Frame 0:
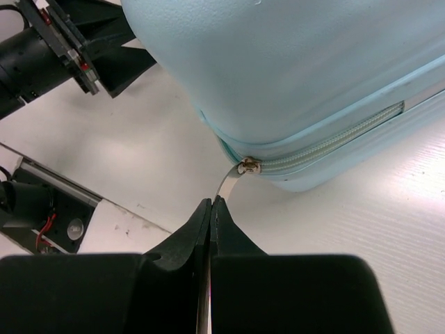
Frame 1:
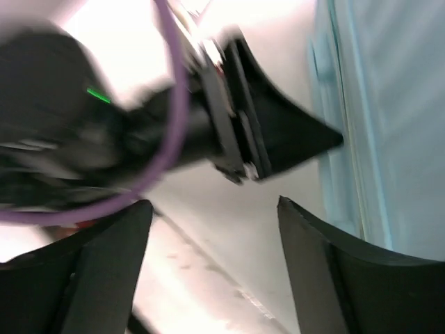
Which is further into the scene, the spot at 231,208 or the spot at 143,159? spot at 231,208
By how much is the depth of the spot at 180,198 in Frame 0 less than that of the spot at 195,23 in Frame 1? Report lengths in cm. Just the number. 6.9
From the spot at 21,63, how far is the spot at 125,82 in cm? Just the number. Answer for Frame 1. 31.7
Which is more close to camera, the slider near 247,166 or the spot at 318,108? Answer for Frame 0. spot at 318,108
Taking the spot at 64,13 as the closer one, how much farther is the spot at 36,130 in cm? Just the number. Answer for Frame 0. 23.2
